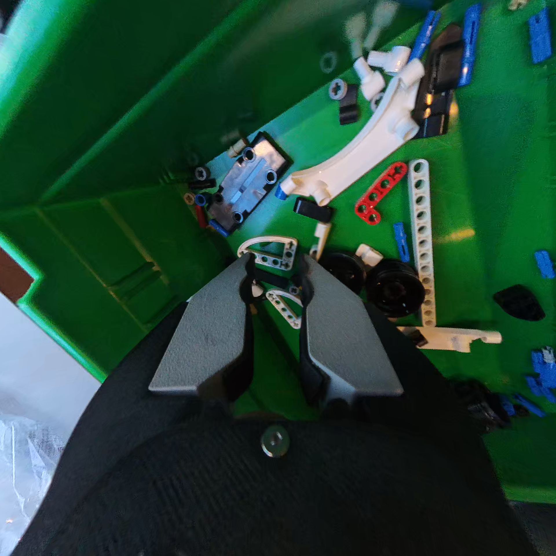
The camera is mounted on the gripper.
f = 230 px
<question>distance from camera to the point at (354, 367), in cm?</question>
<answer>6.9 cm.</answer>
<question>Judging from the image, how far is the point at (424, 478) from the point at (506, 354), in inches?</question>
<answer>I get 6.8 in.</answer>
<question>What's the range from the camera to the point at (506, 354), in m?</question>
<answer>I'd estimate 0.159 m.</answer>
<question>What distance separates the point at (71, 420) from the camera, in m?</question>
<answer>Close to 0.244 m.</answer>
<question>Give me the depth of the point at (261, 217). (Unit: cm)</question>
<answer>Its depth is about 15.2 cm.</answer>
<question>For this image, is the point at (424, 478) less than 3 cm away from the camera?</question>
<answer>no</answer>
